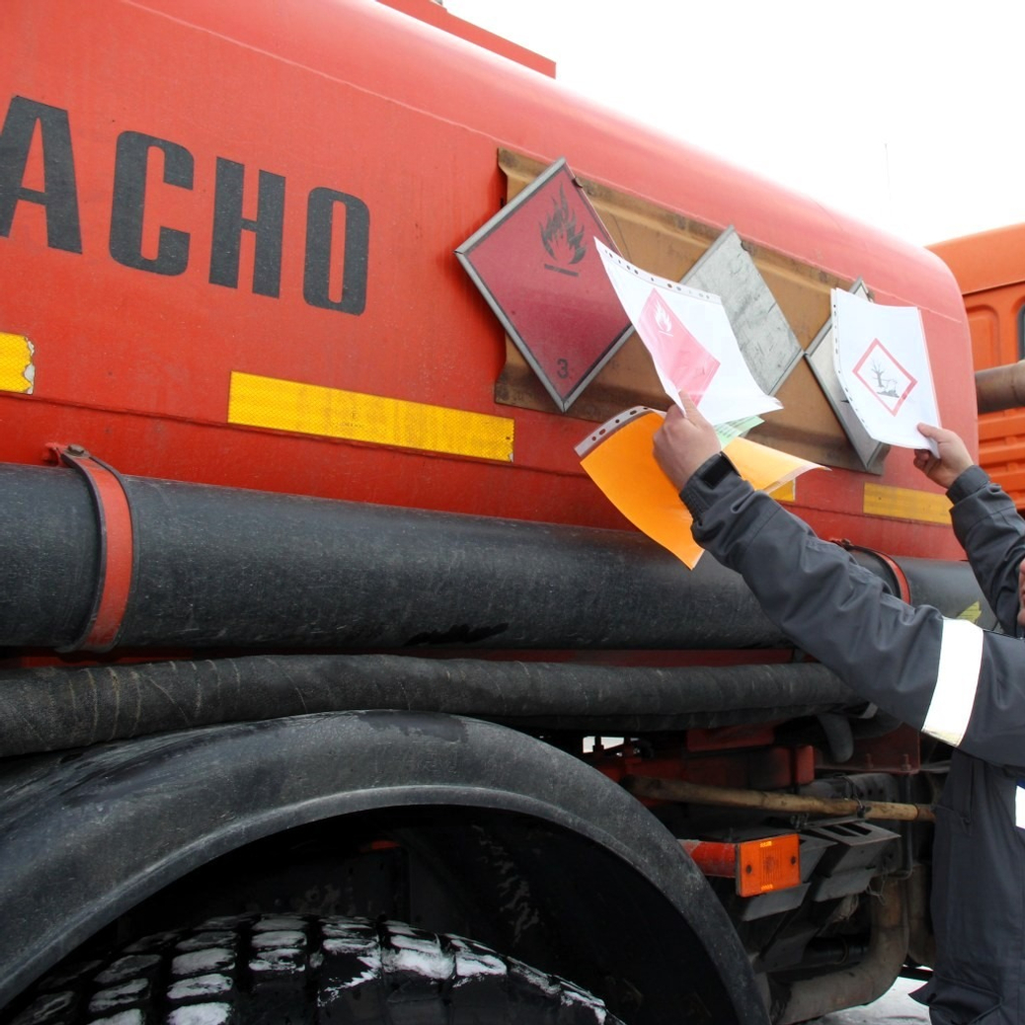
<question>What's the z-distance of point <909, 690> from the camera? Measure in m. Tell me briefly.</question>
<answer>The distance from the camera to point <909, 690> is 1.92 m.</answer>
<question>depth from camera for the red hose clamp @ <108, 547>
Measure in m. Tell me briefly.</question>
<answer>The red hose clamp @ <108, 547> appears at a camera distance of 1.57 m.</answer>
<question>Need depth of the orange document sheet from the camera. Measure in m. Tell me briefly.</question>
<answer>From the viewpoint of this photo, the orange document sheet is 2.02 m away.</answer>
